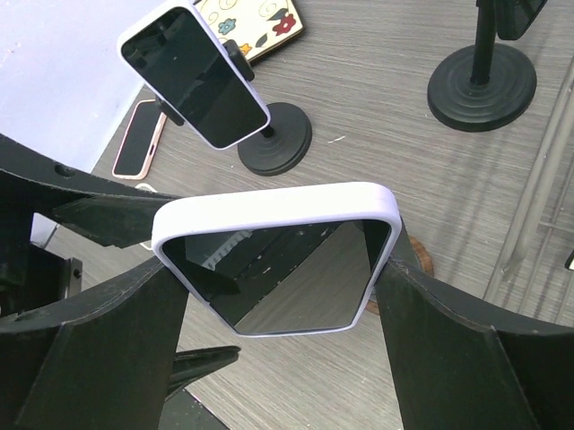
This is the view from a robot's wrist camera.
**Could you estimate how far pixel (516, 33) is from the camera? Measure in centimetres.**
26.0

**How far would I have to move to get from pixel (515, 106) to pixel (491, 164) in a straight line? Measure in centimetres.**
6.6

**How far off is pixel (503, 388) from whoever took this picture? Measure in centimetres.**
6.0

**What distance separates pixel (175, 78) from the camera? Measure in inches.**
12.2

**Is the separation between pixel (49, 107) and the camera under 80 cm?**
Yes.

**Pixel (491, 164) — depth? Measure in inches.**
14.9

